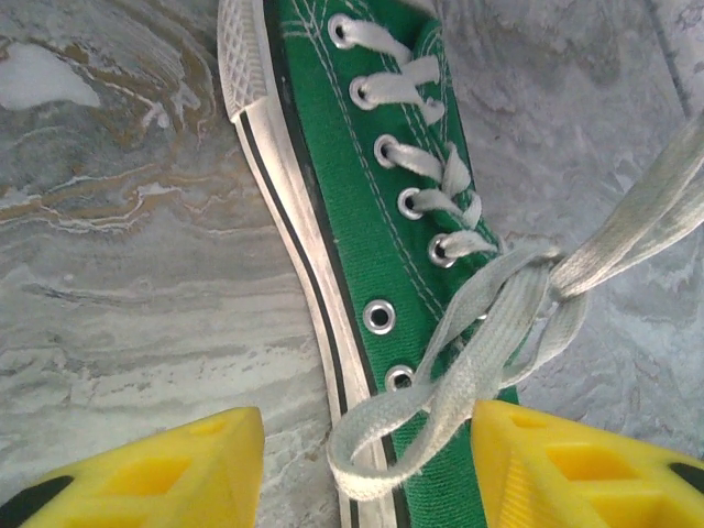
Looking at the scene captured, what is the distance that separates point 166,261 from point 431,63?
10.5cm

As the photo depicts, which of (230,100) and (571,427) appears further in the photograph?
(230,100)

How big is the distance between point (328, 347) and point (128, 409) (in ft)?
0.186

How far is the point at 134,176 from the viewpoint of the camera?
118 millimetres

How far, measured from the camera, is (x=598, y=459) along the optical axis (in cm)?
7.0

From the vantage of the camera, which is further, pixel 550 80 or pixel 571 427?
pixel 550 80

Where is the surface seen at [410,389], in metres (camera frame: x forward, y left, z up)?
(0.089, -0.011, -0.026)

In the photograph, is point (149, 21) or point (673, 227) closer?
point (673, 227)

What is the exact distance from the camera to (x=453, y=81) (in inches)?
8.64

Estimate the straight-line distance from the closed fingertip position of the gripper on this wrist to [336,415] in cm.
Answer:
4.4

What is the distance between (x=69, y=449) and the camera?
0.098 metres

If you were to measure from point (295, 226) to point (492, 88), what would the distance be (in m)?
0.169

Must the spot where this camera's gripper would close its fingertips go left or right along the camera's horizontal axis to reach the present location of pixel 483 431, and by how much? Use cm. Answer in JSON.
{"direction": "right", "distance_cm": 2.4}

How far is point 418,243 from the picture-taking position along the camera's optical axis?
125mm

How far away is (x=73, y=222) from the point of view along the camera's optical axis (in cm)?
10.7

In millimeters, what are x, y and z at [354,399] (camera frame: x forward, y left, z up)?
(124, 1, -39)

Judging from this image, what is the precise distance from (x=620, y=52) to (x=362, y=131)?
0.386 m

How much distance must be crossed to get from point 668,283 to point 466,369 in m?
0.333

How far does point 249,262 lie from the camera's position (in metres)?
0.133

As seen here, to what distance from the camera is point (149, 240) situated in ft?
0.384

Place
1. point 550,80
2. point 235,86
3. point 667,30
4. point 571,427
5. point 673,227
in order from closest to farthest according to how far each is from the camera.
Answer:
point 571,427
point 673,227
point 235,86
point 550,80
point 667,30

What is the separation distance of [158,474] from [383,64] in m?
0.117

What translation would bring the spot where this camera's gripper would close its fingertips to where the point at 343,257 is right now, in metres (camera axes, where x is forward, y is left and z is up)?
(0.022, 0.005, 0.037)

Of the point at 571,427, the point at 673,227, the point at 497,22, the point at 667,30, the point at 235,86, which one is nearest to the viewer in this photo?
the point at 571,427

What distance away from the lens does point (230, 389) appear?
12.2 centimetres

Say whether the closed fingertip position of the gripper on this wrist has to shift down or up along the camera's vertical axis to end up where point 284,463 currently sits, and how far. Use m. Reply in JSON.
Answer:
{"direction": "down", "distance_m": 0.024}

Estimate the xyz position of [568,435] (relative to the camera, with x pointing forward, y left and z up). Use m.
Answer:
(0.072, -0.036, -0.029)
